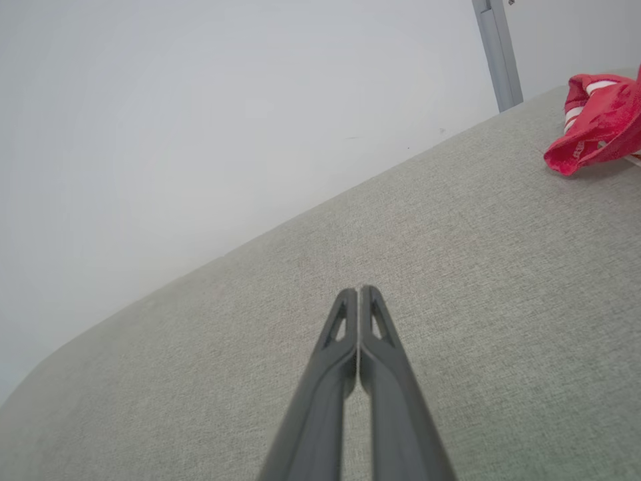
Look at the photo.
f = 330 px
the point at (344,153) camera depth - 0.603 m
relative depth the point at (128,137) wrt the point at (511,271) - 0.393 m
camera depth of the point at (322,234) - 0.353 m
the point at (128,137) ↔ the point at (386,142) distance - 0.448 m
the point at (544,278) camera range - 0.178 m
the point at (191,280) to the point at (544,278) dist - 0.421 m
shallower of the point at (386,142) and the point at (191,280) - the point at (191,280)
